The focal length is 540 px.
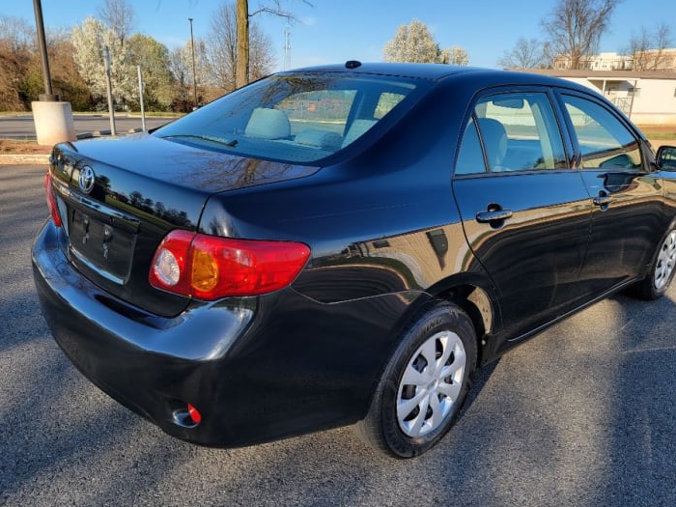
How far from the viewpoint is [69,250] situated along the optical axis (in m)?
2.35

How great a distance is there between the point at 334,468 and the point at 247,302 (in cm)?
98

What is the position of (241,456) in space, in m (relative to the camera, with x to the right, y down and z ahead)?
(-0.41, 0.87, 2.29)

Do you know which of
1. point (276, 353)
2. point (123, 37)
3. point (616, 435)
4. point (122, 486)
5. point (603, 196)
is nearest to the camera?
point (276, 353)

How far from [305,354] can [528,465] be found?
1210mm

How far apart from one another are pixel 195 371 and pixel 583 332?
2.98m

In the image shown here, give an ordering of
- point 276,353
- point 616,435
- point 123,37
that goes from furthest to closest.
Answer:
point 123,37
point 616,435
point 276,353

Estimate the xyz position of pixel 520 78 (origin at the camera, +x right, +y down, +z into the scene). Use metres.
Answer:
(0.96, -0.92, 2.84)

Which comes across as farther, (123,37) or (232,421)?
(123,37)

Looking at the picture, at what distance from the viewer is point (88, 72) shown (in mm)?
49008

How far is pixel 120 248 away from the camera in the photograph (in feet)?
6.43

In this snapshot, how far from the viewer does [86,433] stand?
7.82 feet

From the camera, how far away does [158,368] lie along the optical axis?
5.70 feet

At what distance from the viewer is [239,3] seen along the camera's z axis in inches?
531

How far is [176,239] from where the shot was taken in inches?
67.9

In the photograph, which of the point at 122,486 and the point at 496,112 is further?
the point at 496,112

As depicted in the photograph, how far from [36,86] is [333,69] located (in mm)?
44290

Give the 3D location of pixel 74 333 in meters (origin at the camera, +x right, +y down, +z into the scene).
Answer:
(-1.01, 0.31, 2.08)

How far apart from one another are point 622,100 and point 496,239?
1799 inches

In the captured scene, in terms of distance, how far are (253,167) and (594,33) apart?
6688cm

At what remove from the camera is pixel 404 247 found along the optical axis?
2.00m

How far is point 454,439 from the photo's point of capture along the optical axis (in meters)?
2.48
